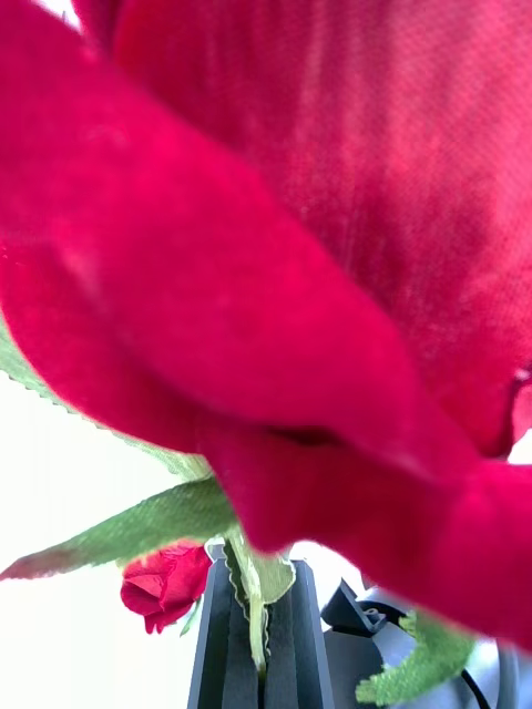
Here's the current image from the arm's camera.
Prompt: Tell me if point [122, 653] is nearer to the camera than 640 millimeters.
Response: yes

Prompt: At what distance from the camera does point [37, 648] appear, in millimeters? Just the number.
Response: 296

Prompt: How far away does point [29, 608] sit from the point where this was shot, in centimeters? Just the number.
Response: 31.3

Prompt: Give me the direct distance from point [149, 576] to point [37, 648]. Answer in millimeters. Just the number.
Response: 86

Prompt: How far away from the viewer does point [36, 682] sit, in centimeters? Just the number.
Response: 28.2

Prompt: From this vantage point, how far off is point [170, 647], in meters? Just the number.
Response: 0.325

